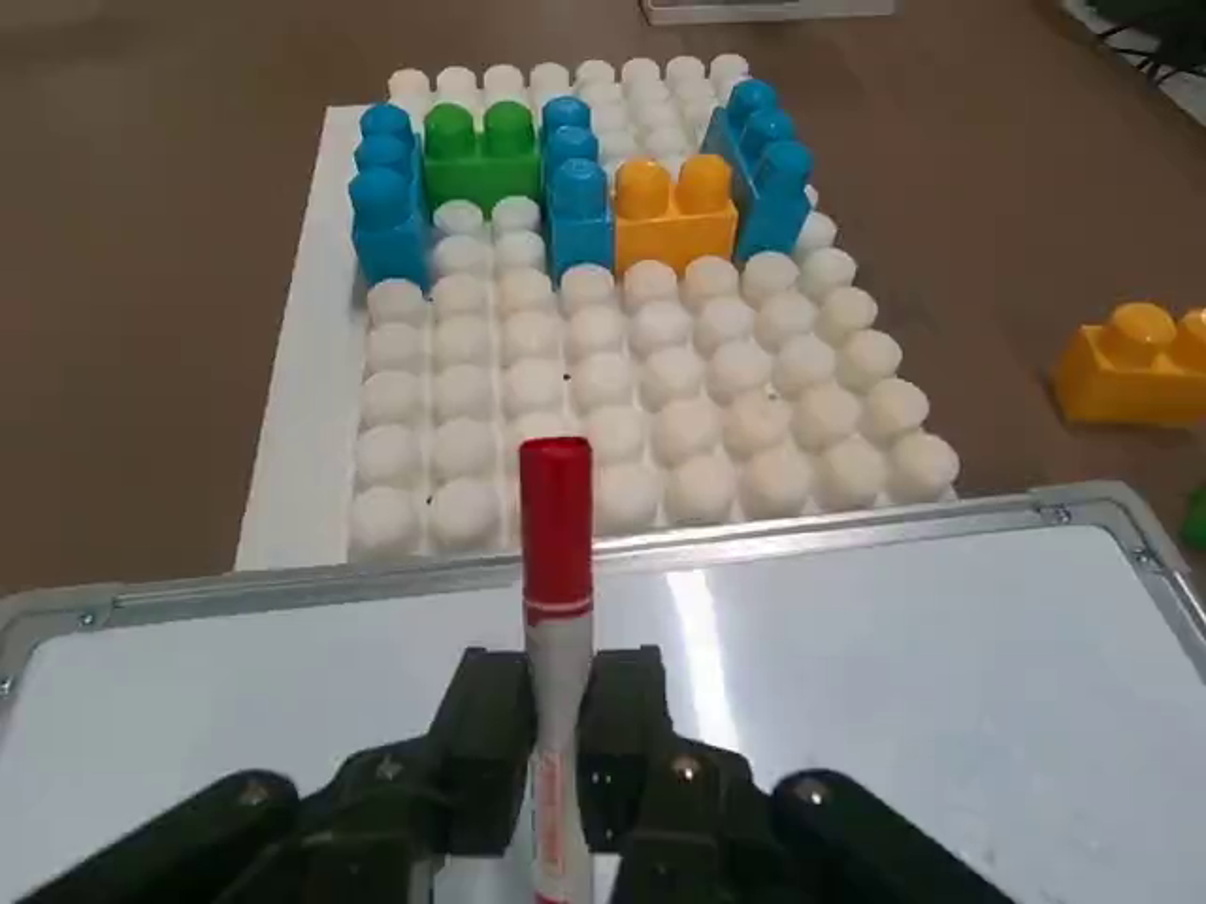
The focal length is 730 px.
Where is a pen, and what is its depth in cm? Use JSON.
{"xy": [556, 547], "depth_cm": 12.4}
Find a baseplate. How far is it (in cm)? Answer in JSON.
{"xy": [622, 417], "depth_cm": 31.0}
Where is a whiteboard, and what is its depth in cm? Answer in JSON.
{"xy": [905, 660], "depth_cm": 25.8}
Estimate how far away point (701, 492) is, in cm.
28.7
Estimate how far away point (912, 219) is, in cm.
46.2
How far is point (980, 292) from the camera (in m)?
0.42
